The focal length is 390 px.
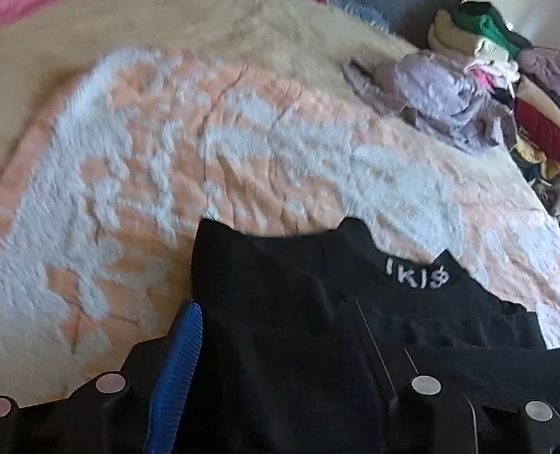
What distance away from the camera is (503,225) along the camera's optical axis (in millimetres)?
590

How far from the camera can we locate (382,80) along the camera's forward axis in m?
0.759

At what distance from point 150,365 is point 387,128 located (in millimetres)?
614

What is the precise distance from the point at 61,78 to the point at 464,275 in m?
0.470

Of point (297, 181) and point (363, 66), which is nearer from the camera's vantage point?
point (297, 181)

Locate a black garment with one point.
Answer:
(306, 421)

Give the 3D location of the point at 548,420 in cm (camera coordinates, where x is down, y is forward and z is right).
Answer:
(3.9, 5.8, 5.4)

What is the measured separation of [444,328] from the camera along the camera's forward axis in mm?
307

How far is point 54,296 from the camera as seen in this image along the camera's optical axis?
7.51 inches

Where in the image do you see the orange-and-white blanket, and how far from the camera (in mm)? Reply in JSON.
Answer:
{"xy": [268, 155], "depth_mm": 393}

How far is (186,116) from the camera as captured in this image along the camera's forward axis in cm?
37.4

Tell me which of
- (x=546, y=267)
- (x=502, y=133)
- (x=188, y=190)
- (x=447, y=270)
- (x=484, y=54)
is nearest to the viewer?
(x=188, y=190)

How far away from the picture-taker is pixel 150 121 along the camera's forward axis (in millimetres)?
340

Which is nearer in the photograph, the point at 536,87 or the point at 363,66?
the point at 363,66

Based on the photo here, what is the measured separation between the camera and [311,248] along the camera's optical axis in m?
0.295

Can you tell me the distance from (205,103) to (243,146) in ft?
0.243

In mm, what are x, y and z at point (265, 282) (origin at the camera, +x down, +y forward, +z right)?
(33, 230, -9)

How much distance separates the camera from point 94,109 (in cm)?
31.7

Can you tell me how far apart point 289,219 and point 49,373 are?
8.77 inches
